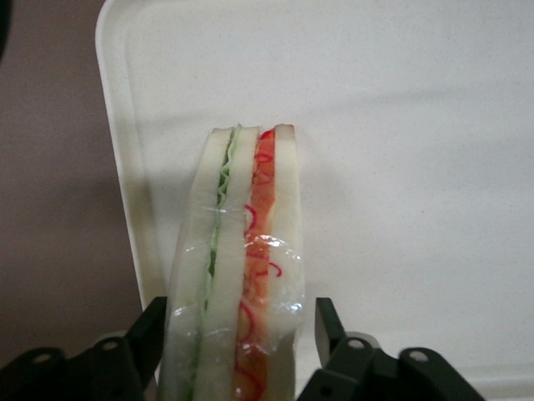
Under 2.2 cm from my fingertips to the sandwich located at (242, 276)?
No.

